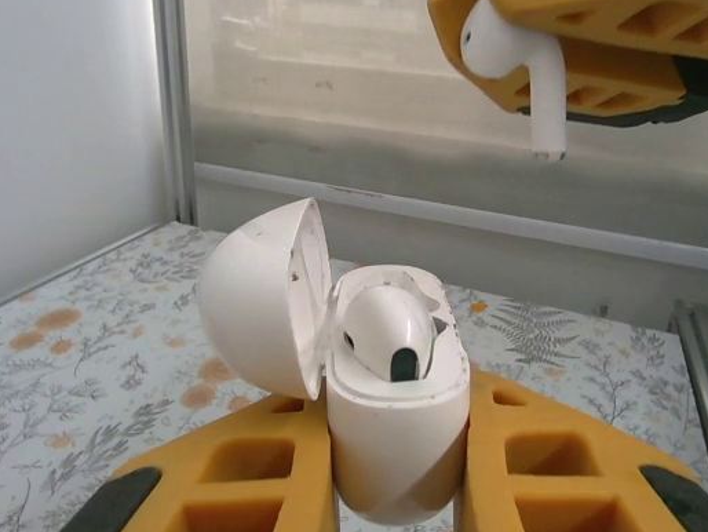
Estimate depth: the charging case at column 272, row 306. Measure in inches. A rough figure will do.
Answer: It's about 3 inches away.
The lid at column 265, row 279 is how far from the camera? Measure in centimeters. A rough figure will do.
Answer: The depth is 7 centimeters.
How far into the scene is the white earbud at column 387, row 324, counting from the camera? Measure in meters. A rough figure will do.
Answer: The camera is 0.07 meters from the white earbud at column 387, row 324.
